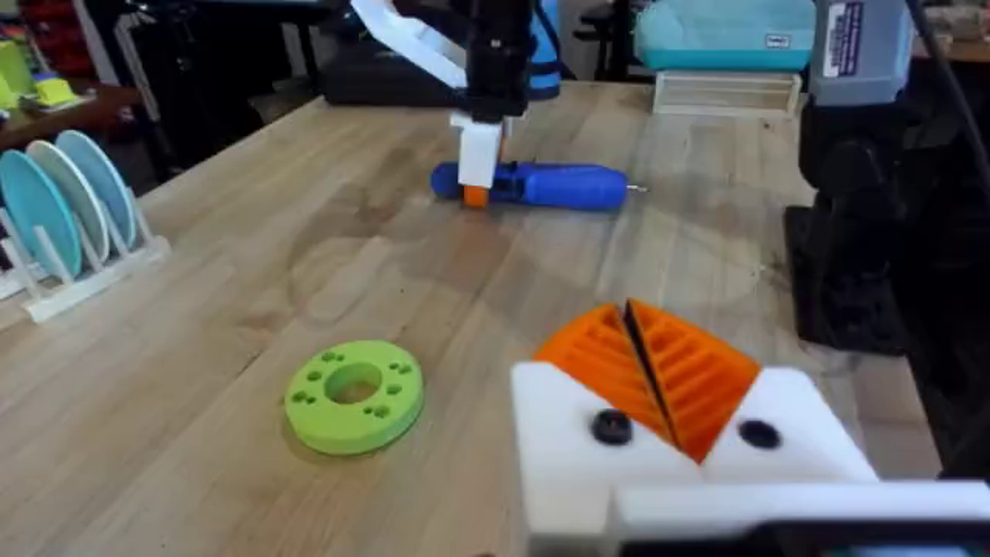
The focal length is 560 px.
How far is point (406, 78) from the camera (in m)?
0.845
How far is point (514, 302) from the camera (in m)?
0.464
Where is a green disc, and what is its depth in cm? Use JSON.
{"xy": [356, 387], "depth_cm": 38.5}
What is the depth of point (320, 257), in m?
0.533
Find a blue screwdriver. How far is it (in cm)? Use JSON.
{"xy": [573, 186], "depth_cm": 56.1}
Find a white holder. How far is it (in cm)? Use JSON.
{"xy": [50, 300], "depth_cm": 47.6}
